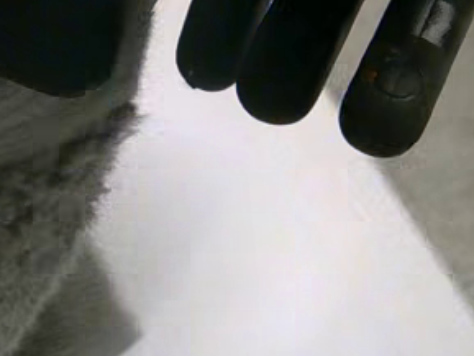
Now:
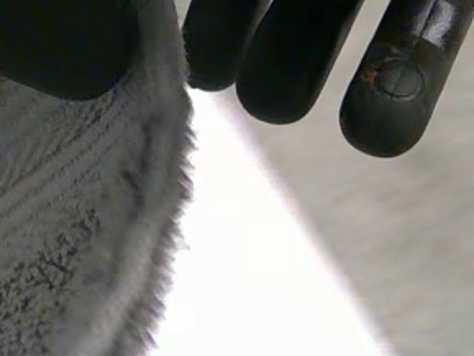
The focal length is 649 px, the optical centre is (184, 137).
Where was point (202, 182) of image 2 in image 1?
hidden
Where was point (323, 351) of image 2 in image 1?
[402, 305]
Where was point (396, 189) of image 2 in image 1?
out of view
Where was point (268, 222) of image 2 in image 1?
[336, 163]
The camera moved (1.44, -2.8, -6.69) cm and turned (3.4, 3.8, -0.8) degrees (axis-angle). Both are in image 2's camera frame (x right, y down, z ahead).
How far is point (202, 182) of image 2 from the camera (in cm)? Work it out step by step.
Match in image 1: hidden, so can't triangulate
Estimated depth ≈ 65.4 cm
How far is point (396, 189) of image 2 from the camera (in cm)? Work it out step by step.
Match in image 1: out of view, so can't triangulate
Estimated depth ≈ 70.0 cm
